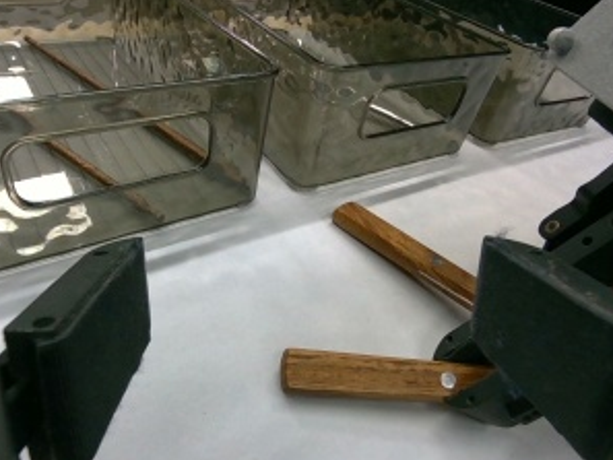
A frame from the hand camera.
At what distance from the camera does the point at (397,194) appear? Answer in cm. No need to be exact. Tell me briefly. Looking through the camera, the point at (397,194) is about 28 cm away.
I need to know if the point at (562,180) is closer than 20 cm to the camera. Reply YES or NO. NO
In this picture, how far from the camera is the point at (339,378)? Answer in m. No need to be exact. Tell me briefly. The estimated depth of the point at (339,378) from the camera is 0.16 m.
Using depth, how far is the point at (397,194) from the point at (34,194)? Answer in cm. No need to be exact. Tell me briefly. Going straight from the point at (397,194) to the point at (34,194) covers 21 cm.
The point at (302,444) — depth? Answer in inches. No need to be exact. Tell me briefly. The distance from the camera to the point at (302,444) is 6 in.
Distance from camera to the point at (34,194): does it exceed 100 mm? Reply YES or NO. YES
